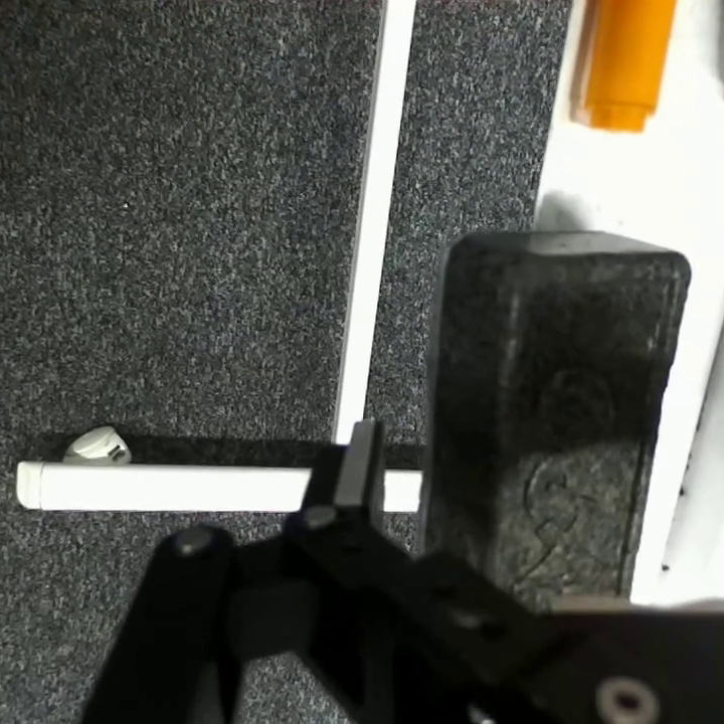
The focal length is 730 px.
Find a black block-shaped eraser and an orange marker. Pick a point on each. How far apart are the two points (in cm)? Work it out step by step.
Black block-shaped eraser: pixel (560, 351), depth ≈ 15.1 cm
Orange marker: pixel (628, 59), depth ≈ 16.6 cm
Offset across the image ≈ 6.9 cm
Depth offset = 16.6 − 15.1 = 1.5 cm
Straight-line distance = √(offset across the image² + depth offset²) = √(6.9² + 1.5²) = 7.1 cm
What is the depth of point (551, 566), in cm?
16.8
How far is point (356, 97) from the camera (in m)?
0.827
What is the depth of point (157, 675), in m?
0.083
